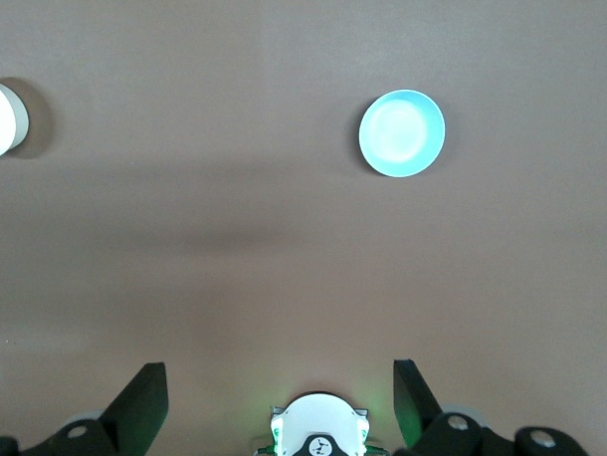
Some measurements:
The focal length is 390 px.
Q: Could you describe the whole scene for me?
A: The view looks onto a mostly empty, greyish-brown surface with soft shadows and a slight sheen. A light blue round dish is towards the upper right, and a white rounded object is cut off at the left edge. Two black gripper fingers and a white device with a green glow show along the bottom.
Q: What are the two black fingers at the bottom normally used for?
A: Gripping and picking things up
Q: Is it more than 24 cm from the camera to the blue bowl at [402, 133]? Format: JSON
A: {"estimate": true}
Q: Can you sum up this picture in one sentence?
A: A light blue round dish and part of a white round object sit on a plain greyish-brown surface, with dark gripper parts along the bottom edge.
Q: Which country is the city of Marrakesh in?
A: Marrakesh is in Morocco.
